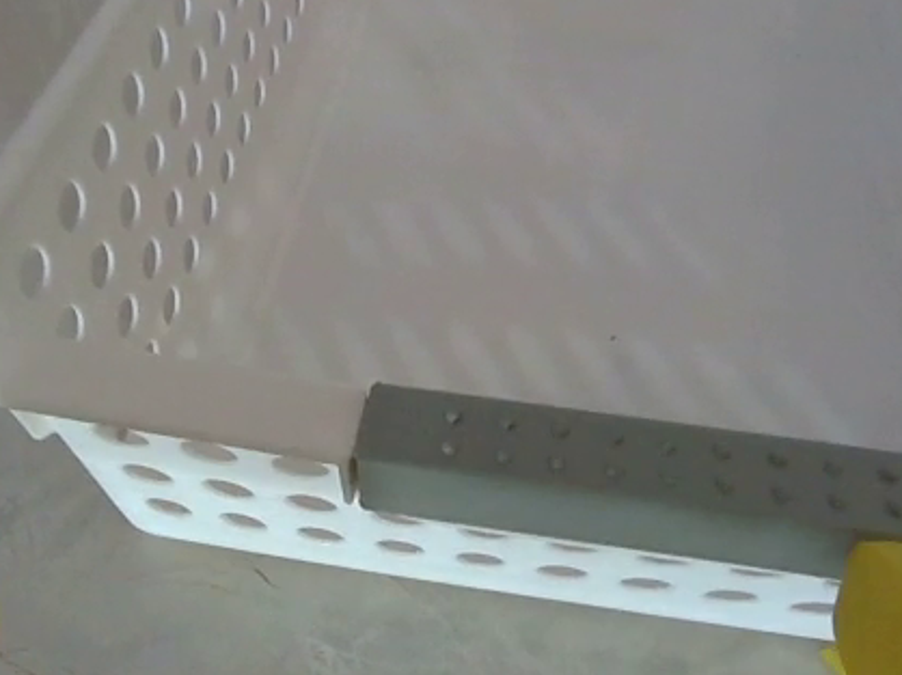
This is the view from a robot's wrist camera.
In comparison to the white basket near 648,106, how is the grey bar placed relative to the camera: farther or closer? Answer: closer
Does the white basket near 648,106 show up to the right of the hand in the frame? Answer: yep
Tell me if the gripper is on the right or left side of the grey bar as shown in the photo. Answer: left
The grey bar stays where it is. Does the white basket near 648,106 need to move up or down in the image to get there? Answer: down
